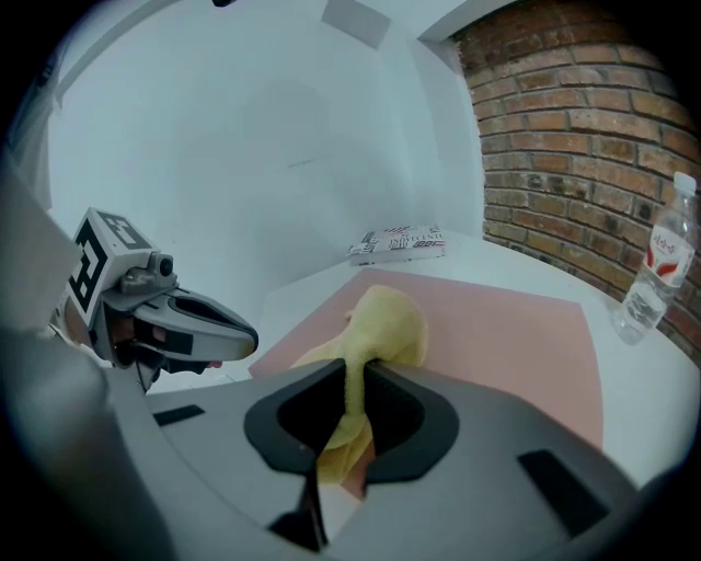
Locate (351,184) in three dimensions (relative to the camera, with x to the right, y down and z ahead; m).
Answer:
(-0.004, -0.310, 0.499)

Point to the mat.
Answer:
(515,330)

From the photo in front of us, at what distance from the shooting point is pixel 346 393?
96mm

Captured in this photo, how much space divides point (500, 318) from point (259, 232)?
1.905 ft

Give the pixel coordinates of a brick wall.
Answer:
(570, 133)

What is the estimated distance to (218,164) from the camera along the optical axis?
348mm

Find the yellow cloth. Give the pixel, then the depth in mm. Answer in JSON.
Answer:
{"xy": [389, 319], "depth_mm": 116}

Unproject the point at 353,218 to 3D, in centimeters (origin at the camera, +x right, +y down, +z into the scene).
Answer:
(0.3, -20.7, 54.5)

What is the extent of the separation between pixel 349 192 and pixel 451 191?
332mm

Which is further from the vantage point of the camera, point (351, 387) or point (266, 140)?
point (266, 140)

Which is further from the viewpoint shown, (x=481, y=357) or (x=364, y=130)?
(x=364, y=130)

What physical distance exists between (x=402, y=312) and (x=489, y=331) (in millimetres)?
89

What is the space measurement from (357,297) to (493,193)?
2.013 ft

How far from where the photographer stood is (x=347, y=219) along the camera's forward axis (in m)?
0.54

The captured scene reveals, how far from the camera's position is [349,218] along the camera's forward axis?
0.54 meters

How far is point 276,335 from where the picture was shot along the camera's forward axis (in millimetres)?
300

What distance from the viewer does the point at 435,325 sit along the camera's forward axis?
0.486 feet

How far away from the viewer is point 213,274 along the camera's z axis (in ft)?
1.52

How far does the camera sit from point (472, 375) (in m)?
0.11

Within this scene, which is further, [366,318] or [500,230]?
[500,230]
